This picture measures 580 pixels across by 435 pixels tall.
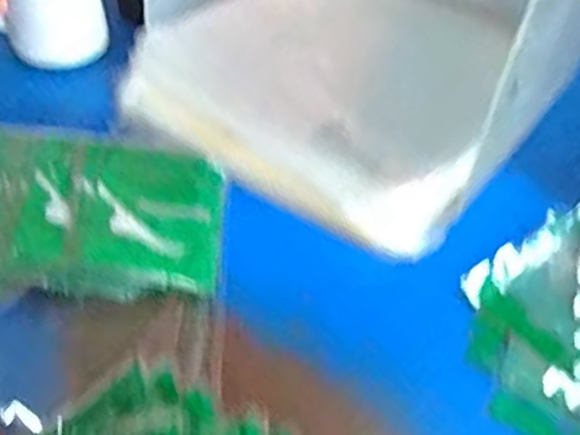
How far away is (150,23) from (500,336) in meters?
0.443

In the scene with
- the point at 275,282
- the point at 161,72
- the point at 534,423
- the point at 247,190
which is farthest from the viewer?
the point at 161,72

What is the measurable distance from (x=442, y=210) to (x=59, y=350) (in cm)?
32.9

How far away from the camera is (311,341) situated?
0.577 m

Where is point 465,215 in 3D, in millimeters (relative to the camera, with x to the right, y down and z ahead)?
(147, -2, 648)

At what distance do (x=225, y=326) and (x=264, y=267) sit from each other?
2.48 inches

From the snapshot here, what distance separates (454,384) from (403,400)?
0.040 m

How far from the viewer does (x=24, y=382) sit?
1.871 feet

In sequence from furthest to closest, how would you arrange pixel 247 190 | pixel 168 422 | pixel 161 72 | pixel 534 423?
pixel 161 72, pixel 247 190, pixel 534 423, pixel 168 422

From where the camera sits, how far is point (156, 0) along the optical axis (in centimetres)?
75.6

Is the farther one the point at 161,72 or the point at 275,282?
the point at 161,72

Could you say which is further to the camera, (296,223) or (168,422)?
(296,223)

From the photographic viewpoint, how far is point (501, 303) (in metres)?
0.601

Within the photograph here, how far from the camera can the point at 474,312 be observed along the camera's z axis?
603 mm

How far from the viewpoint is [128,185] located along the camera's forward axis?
0.631 m

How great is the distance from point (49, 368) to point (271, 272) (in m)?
0.182

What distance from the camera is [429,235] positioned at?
0.643 m

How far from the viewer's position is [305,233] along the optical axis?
641 mm

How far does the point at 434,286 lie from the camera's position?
618 millimetres

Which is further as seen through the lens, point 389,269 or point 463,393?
point 389,269

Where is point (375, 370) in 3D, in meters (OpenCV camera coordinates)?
(0.063, 0.112, 0.570)

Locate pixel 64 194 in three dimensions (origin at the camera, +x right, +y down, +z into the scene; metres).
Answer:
(-0.179, -0.018, 0.610)
